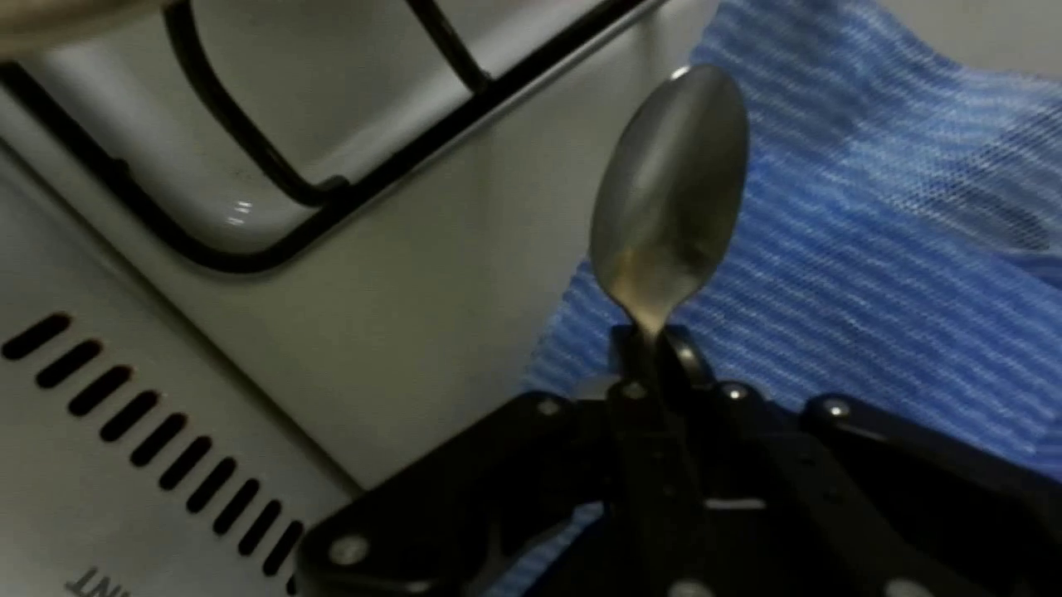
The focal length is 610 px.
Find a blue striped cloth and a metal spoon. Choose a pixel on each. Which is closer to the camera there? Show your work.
Blue striped cloth: at (879, 299), depth ≈ 19.1 cm
Metal spoon: at (669, 193), depth ≈ 15.9 cm
Depths: 15.9 < 19.1
Closer to the camera: metal spoon
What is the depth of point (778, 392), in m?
0.200
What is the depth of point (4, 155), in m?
0.190
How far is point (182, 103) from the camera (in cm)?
20.1
